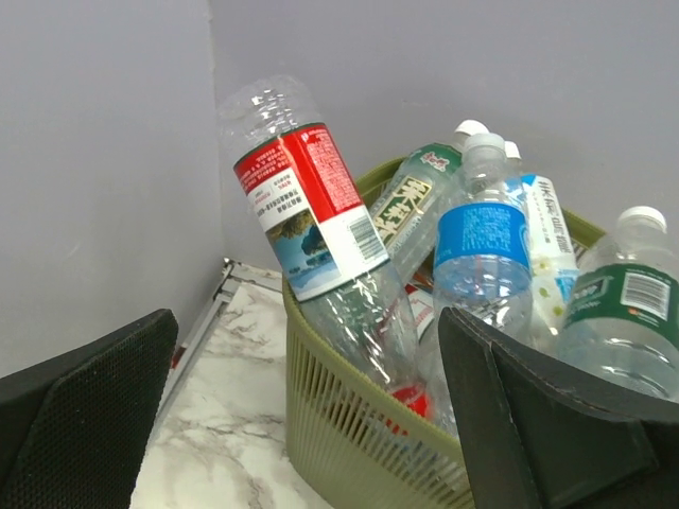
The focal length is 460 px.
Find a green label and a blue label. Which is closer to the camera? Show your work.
Green label: at (629, 292), depth ≈ 25.4 cm
Blue label: at (482, 228), depth ≈ 29.0 cm
Comparison: 25.4 < 29.0
Answer: green label
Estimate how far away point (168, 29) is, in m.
0.388
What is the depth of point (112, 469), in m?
0.107
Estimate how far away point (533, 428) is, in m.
0.084
